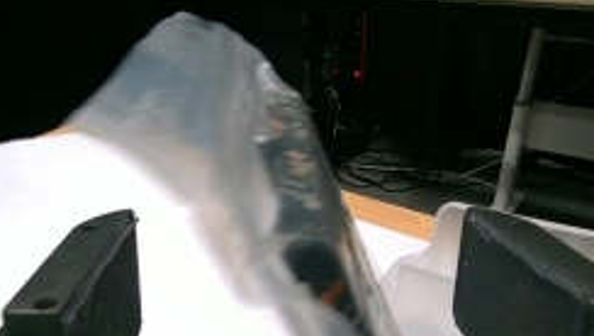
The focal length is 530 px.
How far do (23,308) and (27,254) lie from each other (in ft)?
1.420

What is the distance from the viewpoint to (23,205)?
51.7cm

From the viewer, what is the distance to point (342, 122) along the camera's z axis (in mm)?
2217

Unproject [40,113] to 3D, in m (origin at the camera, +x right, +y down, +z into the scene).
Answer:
(-0.711, -0.152, 1.421)

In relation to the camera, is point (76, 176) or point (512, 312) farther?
point (76, 176)

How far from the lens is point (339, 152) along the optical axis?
7.144ft

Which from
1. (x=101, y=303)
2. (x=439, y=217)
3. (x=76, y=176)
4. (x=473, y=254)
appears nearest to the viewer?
(x=101, y=303)

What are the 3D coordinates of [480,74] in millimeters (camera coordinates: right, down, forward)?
(655, -333, 1993)

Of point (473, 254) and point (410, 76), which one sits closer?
point (473, 254)

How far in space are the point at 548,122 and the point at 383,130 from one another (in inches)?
28.45

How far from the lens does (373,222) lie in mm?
502

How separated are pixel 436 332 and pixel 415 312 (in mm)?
17

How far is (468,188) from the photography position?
1996 mm

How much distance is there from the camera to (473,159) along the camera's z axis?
211.7cm

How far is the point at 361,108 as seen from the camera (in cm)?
228.1

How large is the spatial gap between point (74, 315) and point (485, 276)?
0.220 ft

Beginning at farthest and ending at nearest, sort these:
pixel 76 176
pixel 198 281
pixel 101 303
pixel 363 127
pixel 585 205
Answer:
pixel 363 127 → pixel 585 205 → pixel 76 176 → pixel 198 281 → pixel 101 303

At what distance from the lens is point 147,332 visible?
0.356 meters

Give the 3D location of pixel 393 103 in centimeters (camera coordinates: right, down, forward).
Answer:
(36.1, -24.2, 208.3)

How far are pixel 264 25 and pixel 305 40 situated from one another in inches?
6.39

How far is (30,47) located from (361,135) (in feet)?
4.474

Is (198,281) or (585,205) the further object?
(585,205)

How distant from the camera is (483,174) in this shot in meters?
2.079
